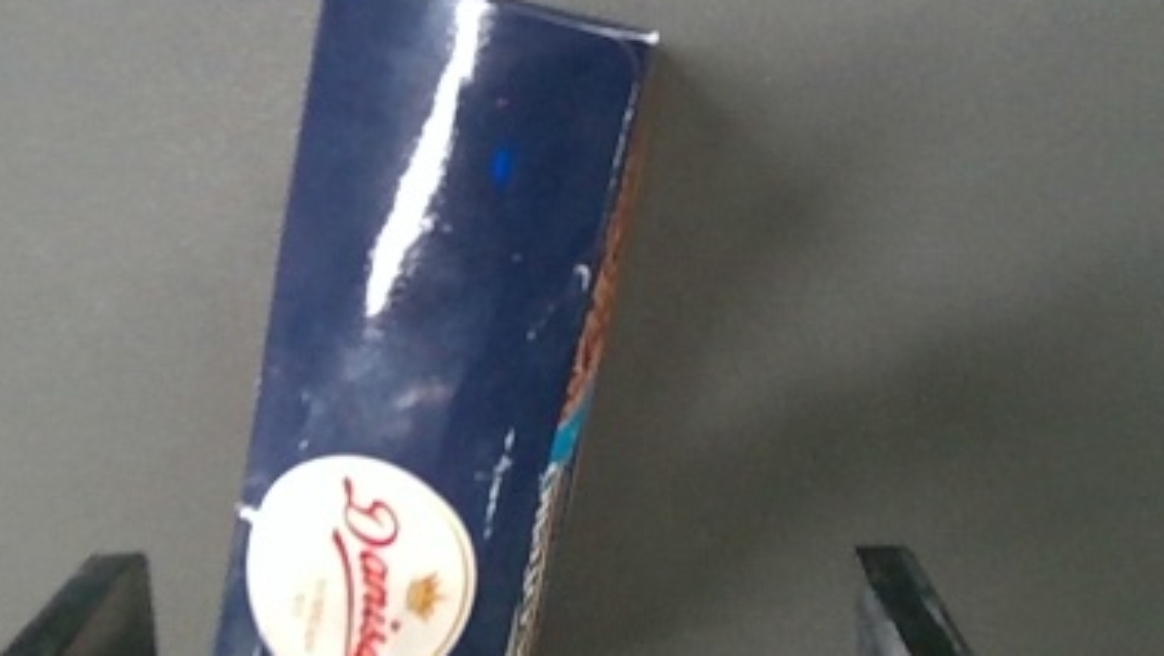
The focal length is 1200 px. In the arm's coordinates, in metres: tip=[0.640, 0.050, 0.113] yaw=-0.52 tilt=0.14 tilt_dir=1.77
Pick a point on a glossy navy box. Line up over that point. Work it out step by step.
Glossy navy box: at (463, 149)
Going straight down, the gripper lands at: (489, 549)
Offset right in the image ~ 0.000 m
Offset up in the image ~ 0.056 m
Image right, in the arm's axes = (cos(yaw), sin(yaw)) = (cos(-0.52), sin(-0.52)) = (0.868, -0.497)
Image up, in the arm's axes = (-sin(yaw), cos(yaw)) = (0.497, 0.868)
Move = offset right * image right + offset up * image up = 0.000 * (0.868, -0.497) + 0.056 * (0.497, 0.868) = (0.028, 0.049) m
Goal = tip + move = (0.640, 0.050) + (0.028, 0.049) = (0.668, 0.099) m
Length of the move = sqrt(0.028**2 + 0.049**2) = 0.056 m
Lined up before moving (within 0.02 m)? 0.056 >= 0.02, so no
